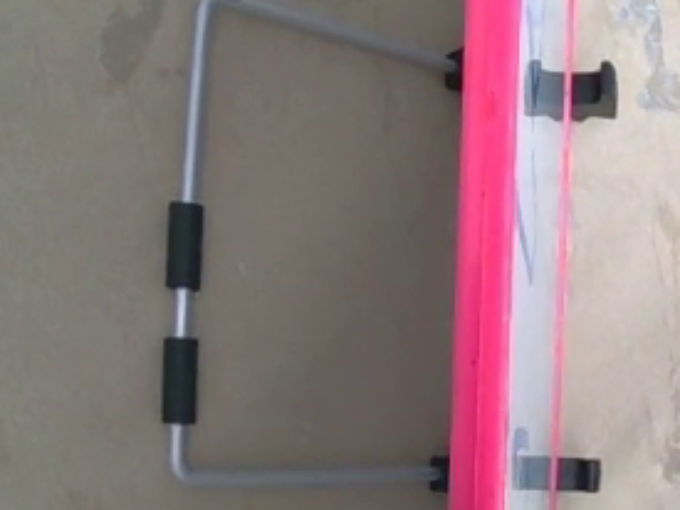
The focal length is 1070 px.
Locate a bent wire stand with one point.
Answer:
[189,246]

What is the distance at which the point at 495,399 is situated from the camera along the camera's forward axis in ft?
0.366

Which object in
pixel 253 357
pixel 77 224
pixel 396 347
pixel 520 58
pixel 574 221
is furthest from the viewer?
pixel 574 221

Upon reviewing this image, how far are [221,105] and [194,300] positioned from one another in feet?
0.206

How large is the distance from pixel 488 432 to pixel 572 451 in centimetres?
33.5

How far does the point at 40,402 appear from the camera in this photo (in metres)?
0.317

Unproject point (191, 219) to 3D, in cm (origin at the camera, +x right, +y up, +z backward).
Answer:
(-4.4, 1.0, -34.5)

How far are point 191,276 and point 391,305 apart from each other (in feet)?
0.251

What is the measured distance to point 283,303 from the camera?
1.185ft

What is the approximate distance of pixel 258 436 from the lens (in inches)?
13.85

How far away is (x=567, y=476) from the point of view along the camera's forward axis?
42.5cm

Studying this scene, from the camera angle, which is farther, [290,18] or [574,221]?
[574,221]

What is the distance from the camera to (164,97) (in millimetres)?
345

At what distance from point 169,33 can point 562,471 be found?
0.222m

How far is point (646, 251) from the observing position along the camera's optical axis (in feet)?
1.513

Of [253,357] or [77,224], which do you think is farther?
[253,357]

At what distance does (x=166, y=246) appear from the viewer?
341mm

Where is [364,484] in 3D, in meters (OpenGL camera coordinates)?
(0.009, -0.080, -0.372)
